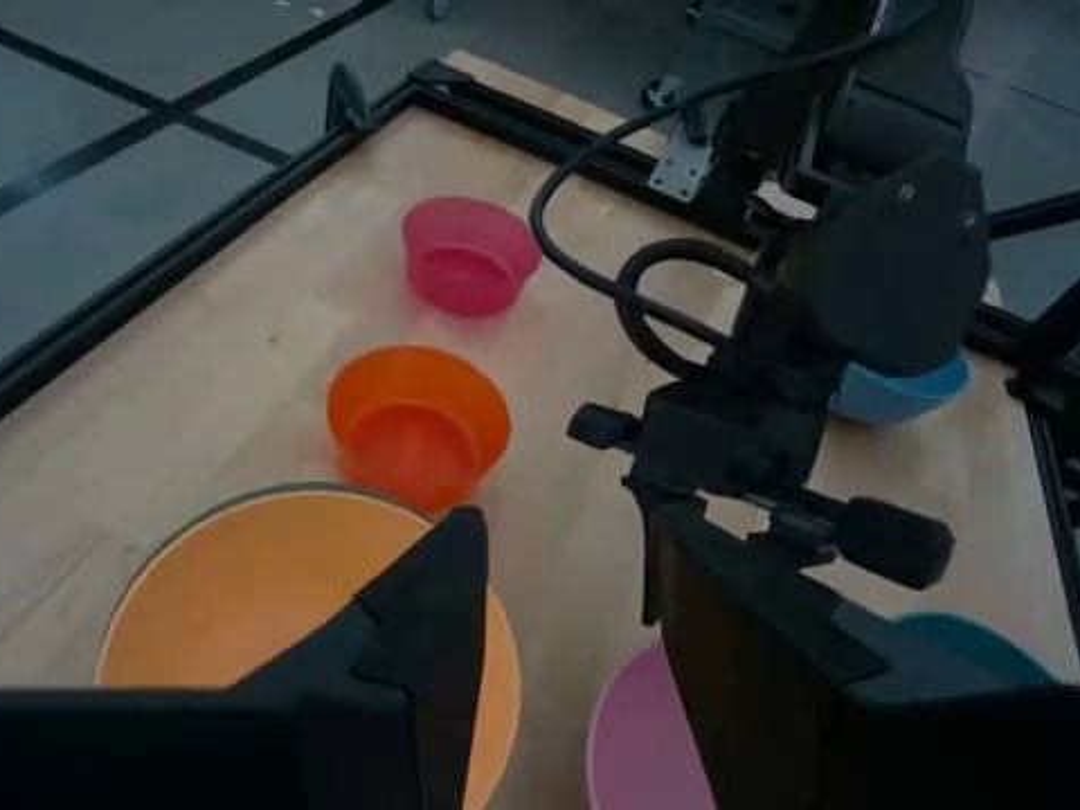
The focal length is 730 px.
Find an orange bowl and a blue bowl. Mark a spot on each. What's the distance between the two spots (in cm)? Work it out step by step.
Orange bowl: at (419, 417), depth: about 51.7 cm
Blue bowl: at (878, 401), depth: about 59.0 cm
Gap across the image: about 36.4 cm
Depth gap = 59.0 - 51.7 = 7.3 cm
Straight-line distance = sqrt(gap across the image^2 + depth gap^2) = sqrt(36.4^2 + 7.3^2) = 37.1 cm
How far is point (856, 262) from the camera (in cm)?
26.2
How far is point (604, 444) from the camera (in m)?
0.386
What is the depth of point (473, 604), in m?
0.085
